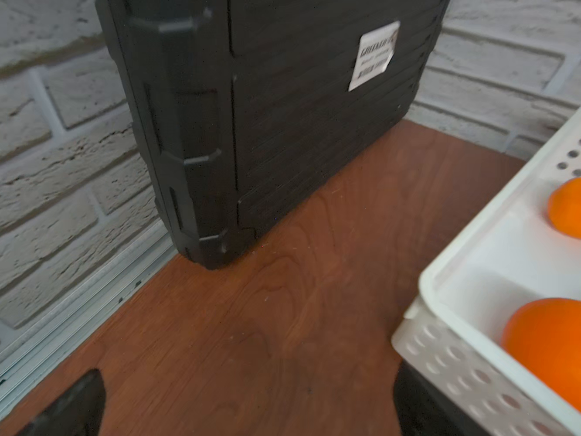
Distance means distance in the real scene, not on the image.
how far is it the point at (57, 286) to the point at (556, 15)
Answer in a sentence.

The vector from the point at (57, 286) to the point at (556, 15) has a length of 58.4 centimeters.

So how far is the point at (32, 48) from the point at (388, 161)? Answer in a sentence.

Taking depth into account, the point at (32, 48) and the point at (388, 161) are 37.1 centimeters apart.

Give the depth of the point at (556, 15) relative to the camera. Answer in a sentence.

The point at (556, 15) appears at a camera distance of 36.8 centimeters.

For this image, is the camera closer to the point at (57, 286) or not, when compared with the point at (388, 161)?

Yes

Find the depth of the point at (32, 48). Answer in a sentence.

The point at (32, 48) lies at roughly 15.0 centimeters from the camera.

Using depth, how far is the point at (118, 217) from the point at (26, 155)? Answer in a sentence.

As the crow flies, the point at (118, 217) to the point at (26, 155) is 9.4 centimeters.

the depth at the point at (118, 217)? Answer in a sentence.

From the viewpoint of this photo, the point at (118, 217) is 25.7 centimeters away.

